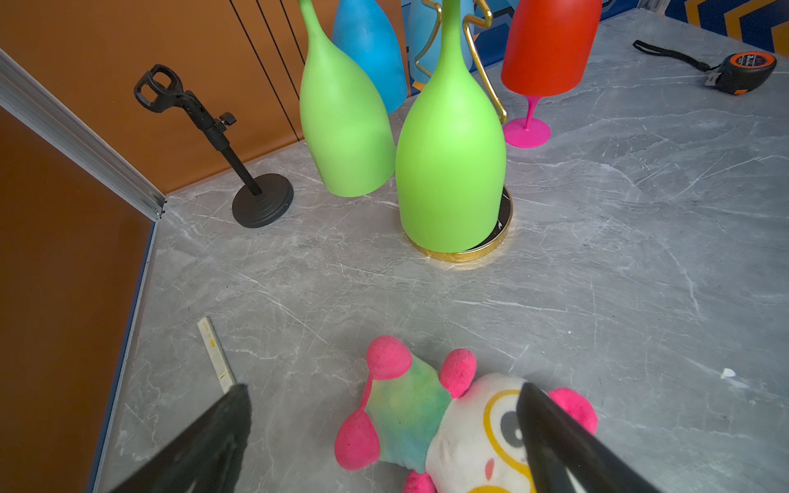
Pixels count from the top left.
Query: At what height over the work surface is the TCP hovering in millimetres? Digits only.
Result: 227
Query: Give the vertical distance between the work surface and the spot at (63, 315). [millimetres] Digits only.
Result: 57
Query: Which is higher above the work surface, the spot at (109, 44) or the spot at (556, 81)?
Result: spot at (109, 44)
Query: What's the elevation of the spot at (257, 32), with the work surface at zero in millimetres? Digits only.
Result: 179
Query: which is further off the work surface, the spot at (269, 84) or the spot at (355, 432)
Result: spot at (269, 84)
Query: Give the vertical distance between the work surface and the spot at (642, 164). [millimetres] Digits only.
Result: 0
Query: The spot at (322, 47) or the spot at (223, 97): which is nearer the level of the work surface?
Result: spot at (223, 97)
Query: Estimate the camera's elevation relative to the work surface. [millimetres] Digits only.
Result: 331
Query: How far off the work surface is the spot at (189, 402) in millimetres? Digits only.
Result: 0
